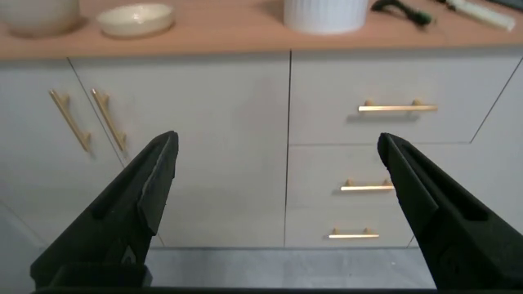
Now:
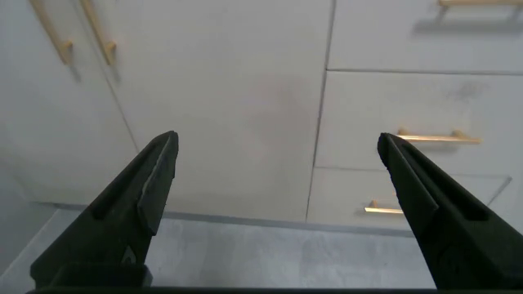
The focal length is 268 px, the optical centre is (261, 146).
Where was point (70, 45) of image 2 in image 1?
[89, 135]
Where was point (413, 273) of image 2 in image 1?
[374, 280]
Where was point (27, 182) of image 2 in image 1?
[41, 229]
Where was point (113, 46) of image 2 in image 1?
[124, 136]
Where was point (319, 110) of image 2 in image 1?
[286, 171]
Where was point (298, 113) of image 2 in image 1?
[271, 174]
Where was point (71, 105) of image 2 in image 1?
[86, 173]
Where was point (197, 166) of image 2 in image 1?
[192, 211]
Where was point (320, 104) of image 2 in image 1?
[287, 167]
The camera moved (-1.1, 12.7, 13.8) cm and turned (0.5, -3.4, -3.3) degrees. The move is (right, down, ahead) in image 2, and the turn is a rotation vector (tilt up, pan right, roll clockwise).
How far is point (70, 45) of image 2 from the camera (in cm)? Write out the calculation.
In image 1: (89, 135)
Lens distortion: small
With the camera's turn undone = (89, 135) rotated by (-0.5, 3.4, 3.3) degrees = (112, 129)
Disparity in y = 129 − 45 = 84 px
Pixels from centre = 129 − 146 = -17 px
Depth = (focal length × move down − pixels from centre × move ahead) ÷ disparity = (268 × 12.7 − (-17) × 13.8) ÷ 84 = (3403.6 − (-234.6)) ÷ 84 = 3638.2 ÷ 84 = 43.3 cm
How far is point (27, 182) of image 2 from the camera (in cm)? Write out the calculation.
In image 1: (41, 229)
Lens distortion: small
With the camera's turn undone = (41, 229) rotated by (-0.5, 3.4, 3.3) degrees = (62, 216)
Disparity in x = 62 − 27 = 35 px
Pixels from centre = 62 − 261 = -199 px
Depth = (focal length × move right − pixels from centre × move ahead) ÷ disparity = (268 × (-1.1) − (-199) × 13.8) ÷ 35 = (-294.8 − (-2746.2)) ÷ 35 = 2451.4 ÷ 35 = 70.0 cm
